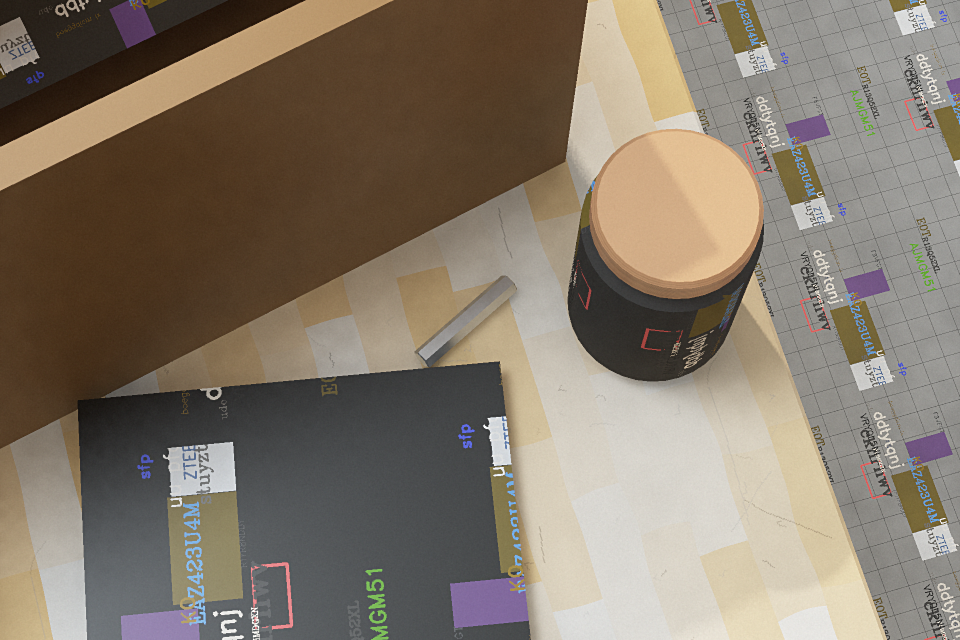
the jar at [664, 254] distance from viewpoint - 759 mm
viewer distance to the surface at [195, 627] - 812 mm
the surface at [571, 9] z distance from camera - 753 mm
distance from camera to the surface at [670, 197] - 766 mm
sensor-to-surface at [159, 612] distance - 814 mm
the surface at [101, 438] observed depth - 837 mm
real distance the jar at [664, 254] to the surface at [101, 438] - 247 mm
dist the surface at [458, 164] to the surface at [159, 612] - 216 mm
